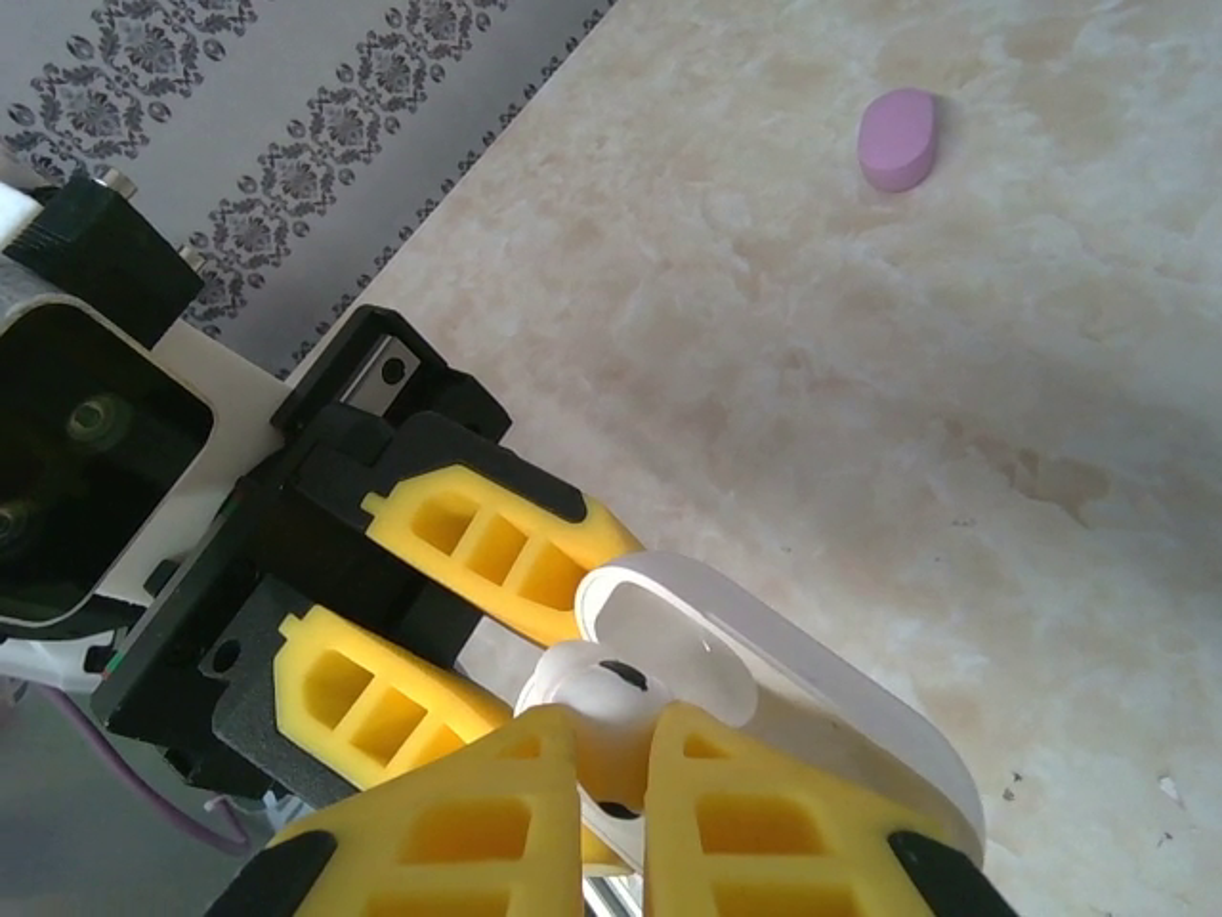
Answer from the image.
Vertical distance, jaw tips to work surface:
28 cm
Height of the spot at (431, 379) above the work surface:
26 cm
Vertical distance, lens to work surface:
37 cm
